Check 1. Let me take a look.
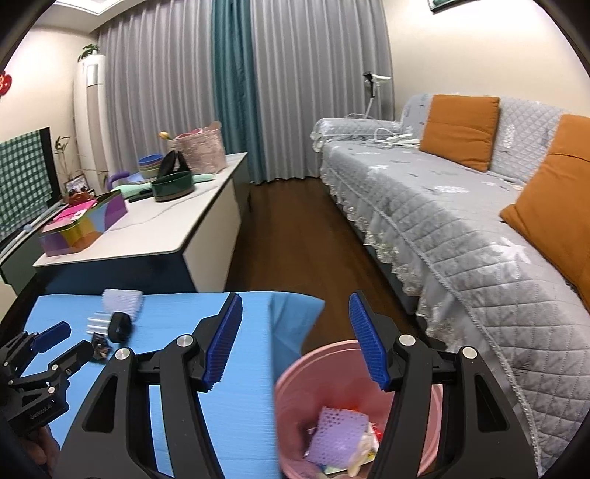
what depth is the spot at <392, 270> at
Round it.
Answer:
64 cm.
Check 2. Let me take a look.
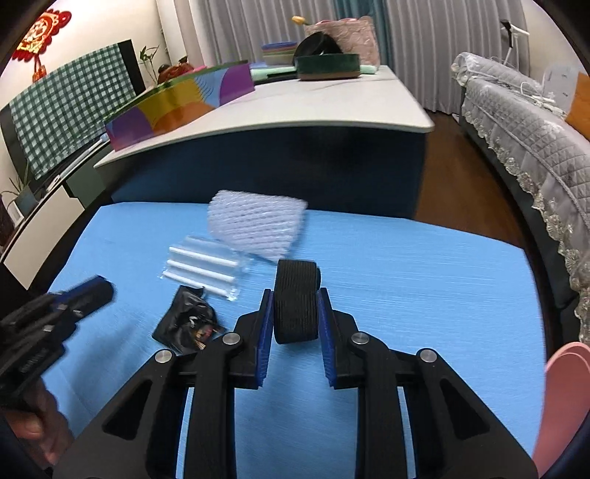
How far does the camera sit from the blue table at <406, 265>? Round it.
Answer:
17 cm.
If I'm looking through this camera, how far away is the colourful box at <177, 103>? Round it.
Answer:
24 cm.
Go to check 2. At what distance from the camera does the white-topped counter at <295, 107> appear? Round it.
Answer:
20 cm.
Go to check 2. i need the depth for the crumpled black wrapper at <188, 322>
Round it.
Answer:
15 cm.
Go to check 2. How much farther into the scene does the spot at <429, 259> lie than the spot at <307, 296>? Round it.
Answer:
4 cm.
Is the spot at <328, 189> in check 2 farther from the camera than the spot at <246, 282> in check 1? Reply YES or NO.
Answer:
NO.
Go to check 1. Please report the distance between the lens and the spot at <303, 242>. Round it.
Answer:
114 cm.
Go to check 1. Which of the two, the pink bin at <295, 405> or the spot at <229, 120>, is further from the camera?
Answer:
The spot at <229, 120>.
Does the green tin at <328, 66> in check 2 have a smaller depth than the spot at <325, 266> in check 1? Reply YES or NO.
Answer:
YES.
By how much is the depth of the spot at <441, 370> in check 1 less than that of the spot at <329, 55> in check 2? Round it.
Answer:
28 cm.
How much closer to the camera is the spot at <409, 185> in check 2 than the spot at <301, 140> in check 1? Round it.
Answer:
179 cm.
